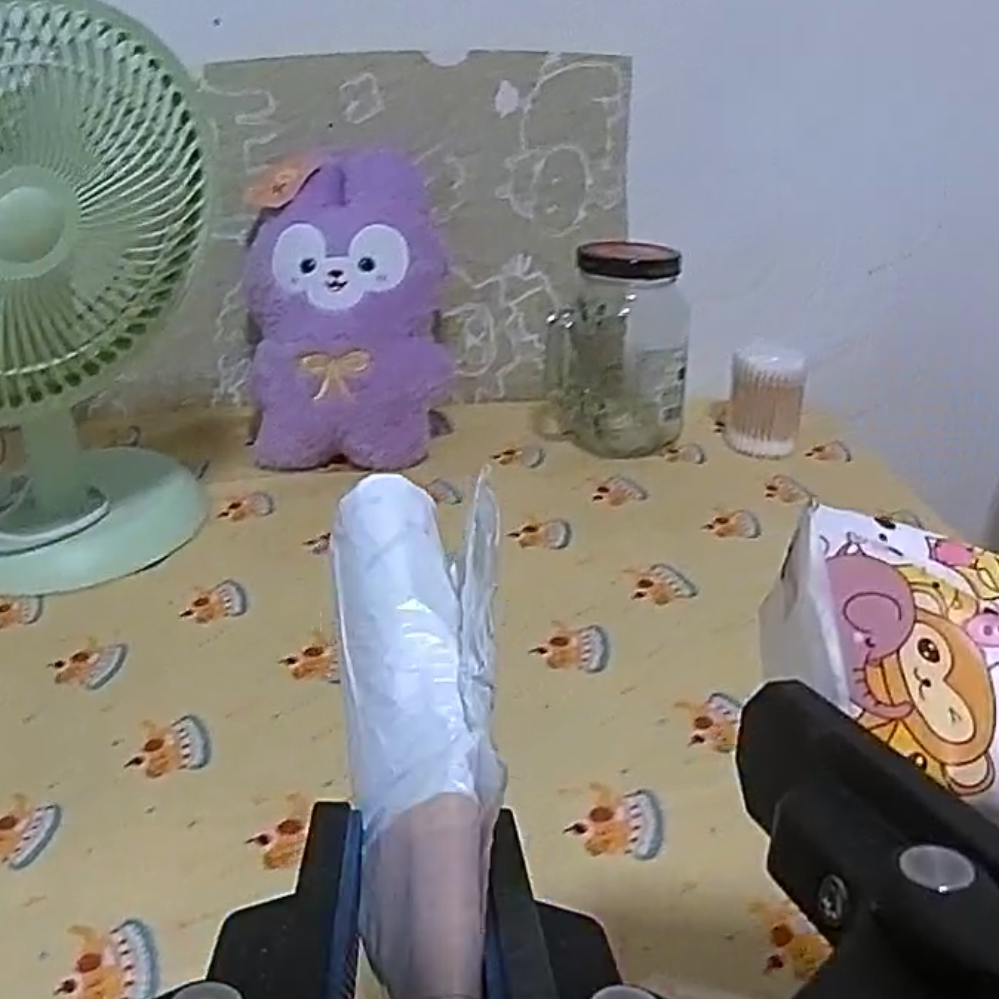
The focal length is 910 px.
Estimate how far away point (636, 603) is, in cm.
45.9
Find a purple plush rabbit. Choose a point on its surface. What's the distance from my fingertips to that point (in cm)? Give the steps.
Where the fingertips would meet: at (398, 832), depth ≈ 13.1 cm
Purple plush rabbit: at (341, 331), depth ≈ 57.6 cm
Ahead = object depth - fingertip depth = 57.6 - 13.1 = 44.5 cm
Right of the fingertips ≈ -3.8 cm
Down from the fingertips ≈ -20.6 cm
Straight-line distance = √(ahead² + right² + down²) = √(44.5² + (-3.8)² + (-20.6)²) = 49.2 cm
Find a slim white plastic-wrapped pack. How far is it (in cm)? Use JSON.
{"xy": [411, 686], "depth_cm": 12.2}
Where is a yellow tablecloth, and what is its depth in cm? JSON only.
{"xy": [37, 746], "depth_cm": 38.1}
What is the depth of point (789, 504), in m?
0.551
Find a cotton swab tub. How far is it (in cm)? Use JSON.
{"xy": [767, 397], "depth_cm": 60.2}
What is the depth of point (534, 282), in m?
0.675
